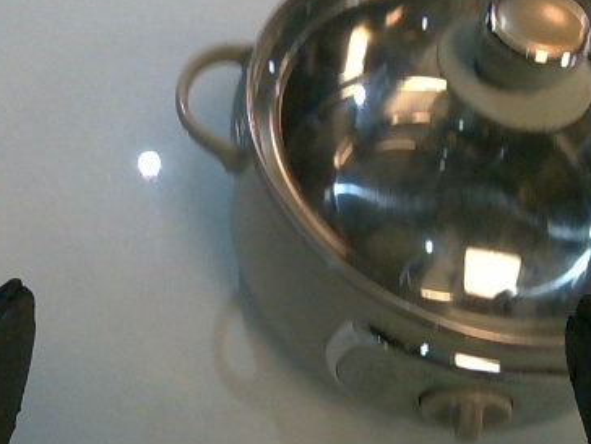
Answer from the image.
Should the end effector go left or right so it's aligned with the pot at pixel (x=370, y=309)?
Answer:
Right, I think.
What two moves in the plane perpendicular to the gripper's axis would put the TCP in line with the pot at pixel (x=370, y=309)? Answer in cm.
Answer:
To center the pot at pixel (x=370, y=309) on the tool axis, the gripper moves 4.2 centimeters to the right and 10.1 centimeters down.
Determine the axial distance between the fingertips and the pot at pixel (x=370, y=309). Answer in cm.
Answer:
11.2 centimeters forward.
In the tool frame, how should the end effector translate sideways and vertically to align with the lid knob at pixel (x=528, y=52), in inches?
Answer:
You'd move 4.3 inches to the right and 0.8 inches down.
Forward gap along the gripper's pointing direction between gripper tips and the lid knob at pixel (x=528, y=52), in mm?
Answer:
About 177 millimeters.
